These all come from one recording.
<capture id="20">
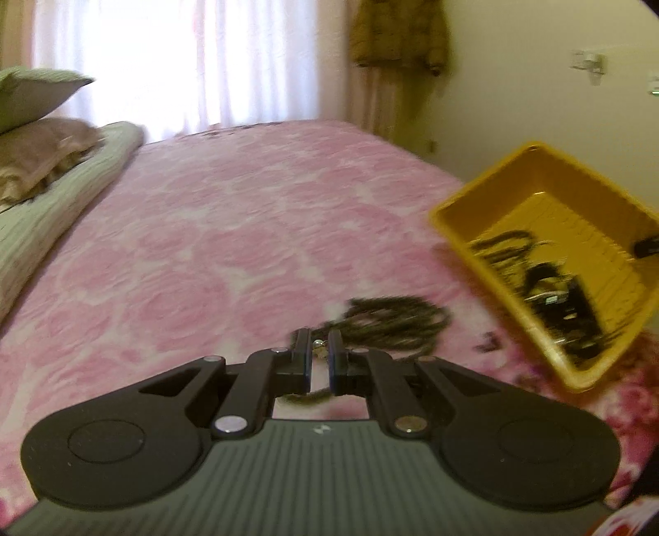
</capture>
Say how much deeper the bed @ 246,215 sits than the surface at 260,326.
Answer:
About 206mm.
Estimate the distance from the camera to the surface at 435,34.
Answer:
About 1345mm.
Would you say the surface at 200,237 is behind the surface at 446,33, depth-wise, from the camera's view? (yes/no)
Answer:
No.
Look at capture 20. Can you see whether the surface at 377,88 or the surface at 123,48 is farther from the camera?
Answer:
The surface at 377,88.
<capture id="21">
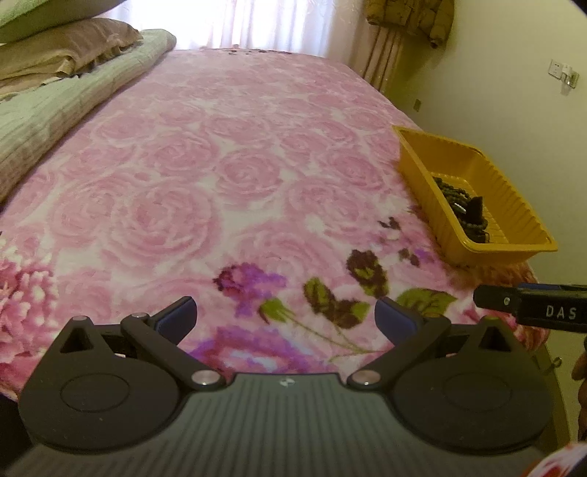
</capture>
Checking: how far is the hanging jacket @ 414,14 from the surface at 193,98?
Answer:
About 1657mm.
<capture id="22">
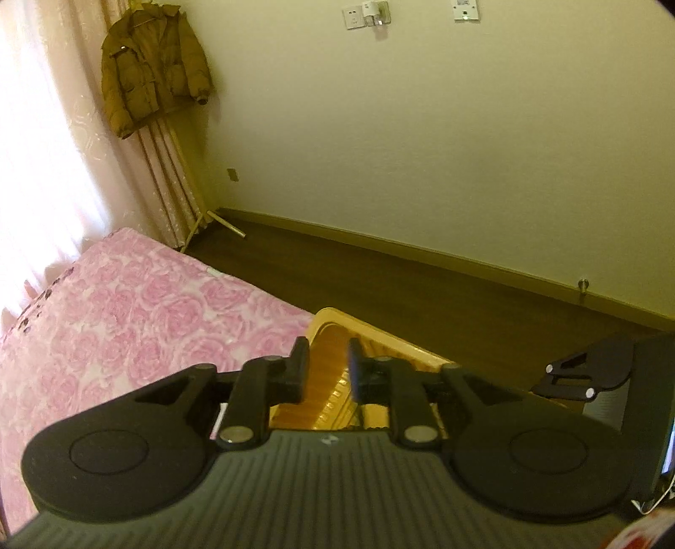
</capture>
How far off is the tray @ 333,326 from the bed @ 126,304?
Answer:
About 593mm.
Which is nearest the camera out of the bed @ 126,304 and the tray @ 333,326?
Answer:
The tray.
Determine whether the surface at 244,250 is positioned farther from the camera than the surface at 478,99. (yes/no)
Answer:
Yes.
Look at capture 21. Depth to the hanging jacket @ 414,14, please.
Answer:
About 1202mm.
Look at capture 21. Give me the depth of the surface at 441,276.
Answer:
About 263mm.
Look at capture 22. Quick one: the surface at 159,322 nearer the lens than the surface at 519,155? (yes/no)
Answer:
Yes.
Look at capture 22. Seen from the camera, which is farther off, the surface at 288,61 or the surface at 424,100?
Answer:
The surface at 288,61.
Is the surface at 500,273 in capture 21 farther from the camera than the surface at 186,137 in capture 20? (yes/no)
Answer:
No.
